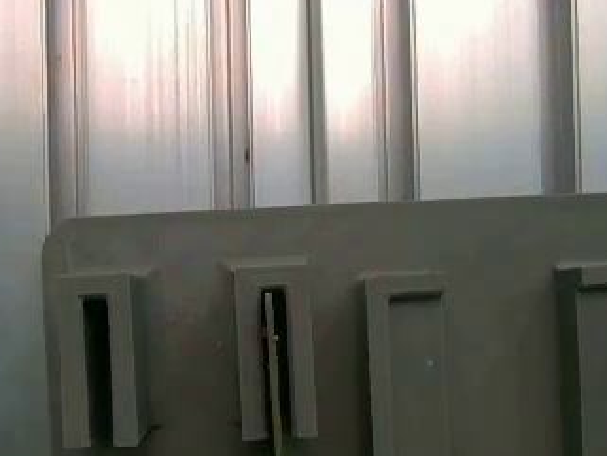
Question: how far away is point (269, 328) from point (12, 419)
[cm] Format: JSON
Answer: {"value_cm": 6.9}

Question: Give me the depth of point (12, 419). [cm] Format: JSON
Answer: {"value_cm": 17.0}

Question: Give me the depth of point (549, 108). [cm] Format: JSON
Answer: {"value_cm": 19.4}

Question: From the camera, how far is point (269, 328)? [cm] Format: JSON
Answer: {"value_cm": 15.5}

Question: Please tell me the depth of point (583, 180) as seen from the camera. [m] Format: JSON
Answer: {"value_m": 0.189}

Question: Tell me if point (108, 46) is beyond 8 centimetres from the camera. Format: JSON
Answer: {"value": true}

